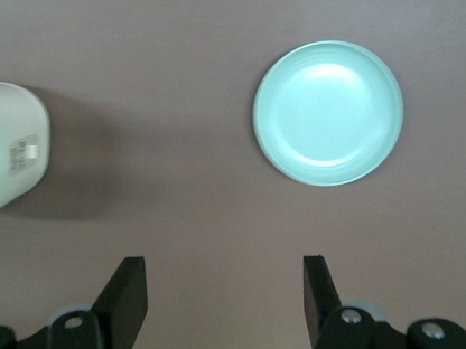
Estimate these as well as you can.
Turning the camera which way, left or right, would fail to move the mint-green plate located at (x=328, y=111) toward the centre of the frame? left
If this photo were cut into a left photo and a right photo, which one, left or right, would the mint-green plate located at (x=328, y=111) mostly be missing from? left
